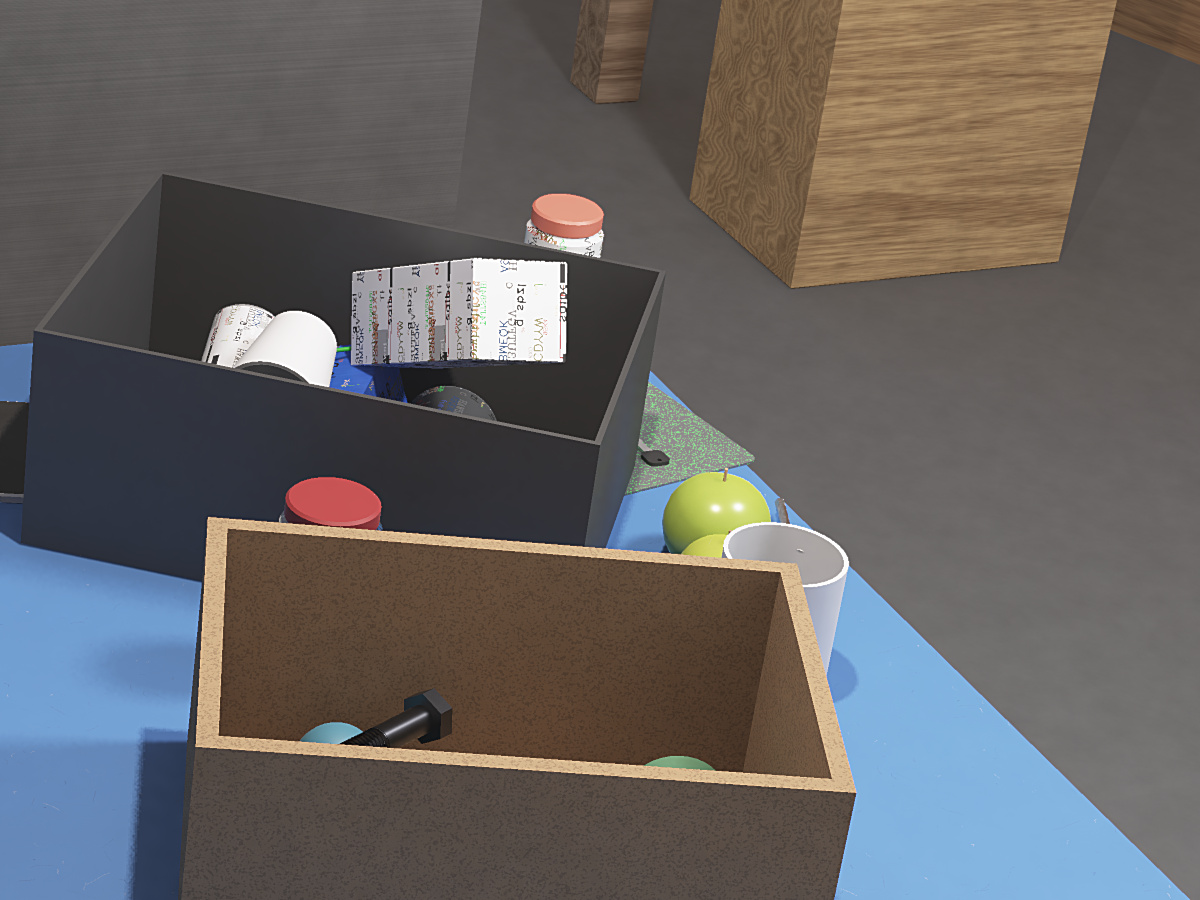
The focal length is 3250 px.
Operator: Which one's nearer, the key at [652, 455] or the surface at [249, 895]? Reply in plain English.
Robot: Looks like the surface at [249, 895].
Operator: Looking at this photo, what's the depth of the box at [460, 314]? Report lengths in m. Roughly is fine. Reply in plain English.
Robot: Close to 2.3 meters.
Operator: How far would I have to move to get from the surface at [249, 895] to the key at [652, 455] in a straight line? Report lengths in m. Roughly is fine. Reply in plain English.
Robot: Roughly 0.8 meters.
